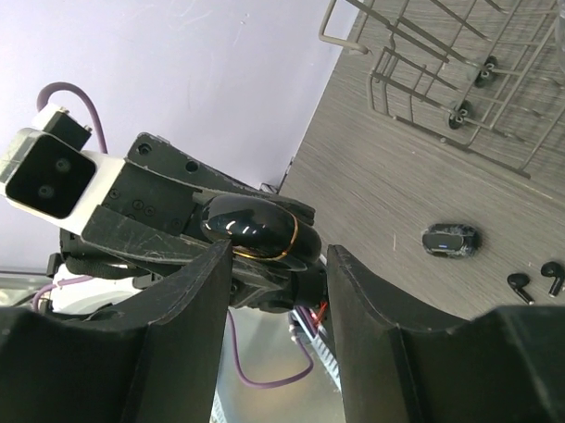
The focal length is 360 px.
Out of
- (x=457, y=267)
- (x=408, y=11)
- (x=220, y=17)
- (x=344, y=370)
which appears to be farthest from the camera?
(x=220, y=17)

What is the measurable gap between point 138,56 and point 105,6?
3.24 inches

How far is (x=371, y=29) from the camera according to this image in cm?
59.7

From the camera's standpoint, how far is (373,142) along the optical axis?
553mm

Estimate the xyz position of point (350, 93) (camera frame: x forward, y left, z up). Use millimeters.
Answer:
(617, -117, 203)

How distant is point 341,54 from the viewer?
65.8cm

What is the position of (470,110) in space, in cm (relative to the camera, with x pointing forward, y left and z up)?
(41.1, -21.5, 11.6)

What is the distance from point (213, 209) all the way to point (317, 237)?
0.05 metres

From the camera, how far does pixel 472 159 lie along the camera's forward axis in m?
0.41

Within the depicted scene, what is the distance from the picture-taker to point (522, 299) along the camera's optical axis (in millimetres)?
346

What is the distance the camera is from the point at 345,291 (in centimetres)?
10.0

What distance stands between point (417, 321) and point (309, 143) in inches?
25.39

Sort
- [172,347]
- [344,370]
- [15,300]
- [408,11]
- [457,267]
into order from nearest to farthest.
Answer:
[172,347]
[344,370]
[457,267]
[408,11]
[15,300]

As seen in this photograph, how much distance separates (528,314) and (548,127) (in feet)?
1.27

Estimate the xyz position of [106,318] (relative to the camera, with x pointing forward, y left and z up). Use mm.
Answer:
(69, 34, -20)

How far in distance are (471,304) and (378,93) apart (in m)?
0.34

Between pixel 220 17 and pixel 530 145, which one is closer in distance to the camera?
pixel 530 145

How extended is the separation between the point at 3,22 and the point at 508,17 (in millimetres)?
654

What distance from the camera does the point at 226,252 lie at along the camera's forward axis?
0.13m

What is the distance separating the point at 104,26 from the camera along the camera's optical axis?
1.824 feet

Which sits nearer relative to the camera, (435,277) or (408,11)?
(435,277)

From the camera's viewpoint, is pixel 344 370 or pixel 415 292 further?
pixel 415 292

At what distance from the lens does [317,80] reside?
0.75m
